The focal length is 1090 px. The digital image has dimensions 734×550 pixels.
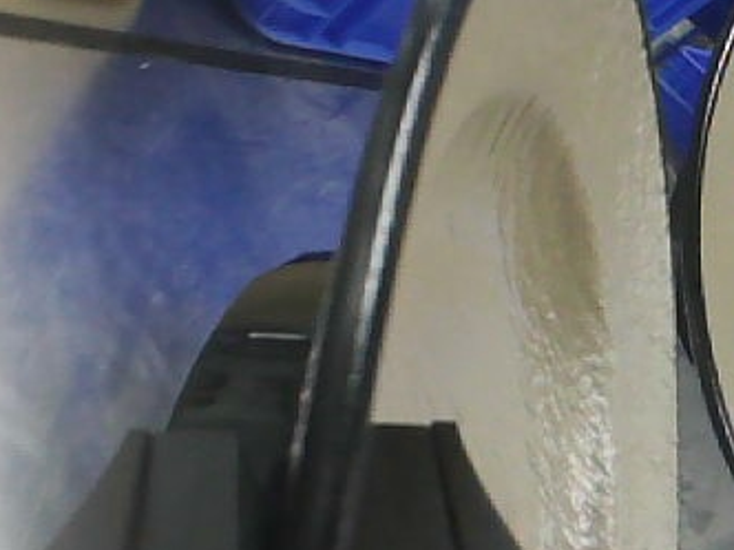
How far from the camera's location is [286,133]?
60.3 cm

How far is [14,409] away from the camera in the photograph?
0.40 metres

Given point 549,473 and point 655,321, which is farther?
point 655,321

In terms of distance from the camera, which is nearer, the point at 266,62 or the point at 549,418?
the point at 549,418

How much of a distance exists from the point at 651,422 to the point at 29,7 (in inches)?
15.00

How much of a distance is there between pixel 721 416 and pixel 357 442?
0.27 metres

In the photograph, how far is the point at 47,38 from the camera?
513 millimetres

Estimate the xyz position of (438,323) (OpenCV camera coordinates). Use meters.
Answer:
(0.012, 0.008, 0.181)

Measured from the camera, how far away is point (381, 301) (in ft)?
0.32

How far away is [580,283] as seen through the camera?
0.23 m

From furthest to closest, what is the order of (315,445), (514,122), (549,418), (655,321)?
1. (655,321)
2. (549,418)
3. (514,122)
4. (315,445)

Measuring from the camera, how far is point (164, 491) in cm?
10.3

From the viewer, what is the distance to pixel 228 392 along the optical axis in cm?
13.1

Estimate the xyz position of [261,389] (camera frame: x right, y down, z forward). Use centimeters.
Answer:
(-1.2, 1.4, 12.8)

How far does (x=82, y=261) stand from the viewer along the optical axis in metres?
0.46

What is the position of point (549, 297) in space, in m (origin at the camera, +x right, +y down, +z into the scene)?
(0.036, 0.004, 0.220)

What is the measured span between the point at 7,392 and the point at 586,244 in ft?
0.84

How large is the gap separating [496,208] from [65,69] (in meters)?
0.37

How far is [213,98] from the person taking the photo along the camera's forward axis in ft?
1.89

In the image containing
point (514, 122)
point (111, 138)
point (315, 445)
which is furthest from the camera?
point (111, 138)

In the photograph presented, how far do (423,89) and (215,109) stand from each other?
481 mm

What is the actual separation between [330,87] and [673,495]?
1.429 feet

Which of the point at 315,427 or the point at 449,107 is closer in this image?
the point at 315,427
